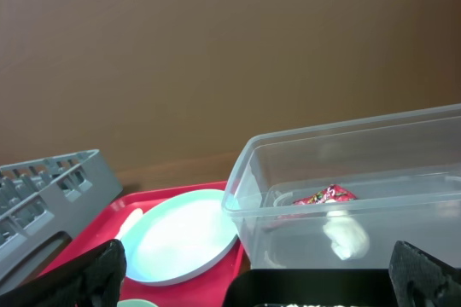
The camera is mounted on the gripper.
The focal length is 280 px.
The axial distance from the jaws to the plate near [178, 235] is twenty-four centimetres.
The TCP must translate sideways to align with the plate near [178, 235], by twelve centimetres left.
